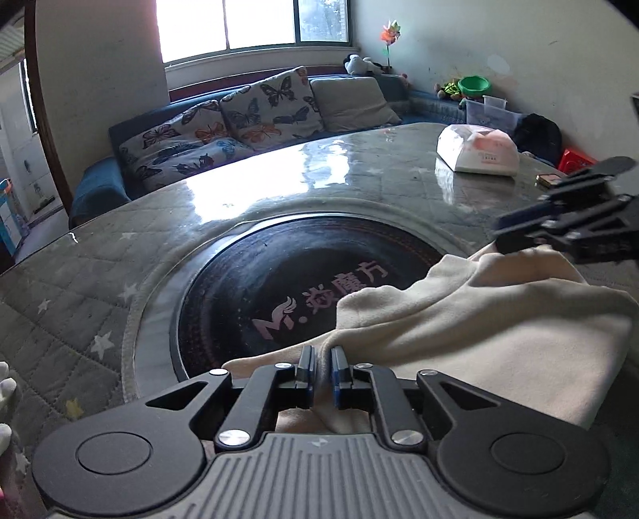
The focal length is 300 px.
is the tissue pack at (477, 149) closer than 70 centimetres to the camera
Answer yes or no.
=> Yes.
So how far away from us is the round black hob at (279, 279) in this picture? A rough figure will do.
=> 24 centimetres.
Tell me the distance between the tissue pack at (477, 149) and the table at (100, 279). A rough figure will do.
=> 52 centimetres.
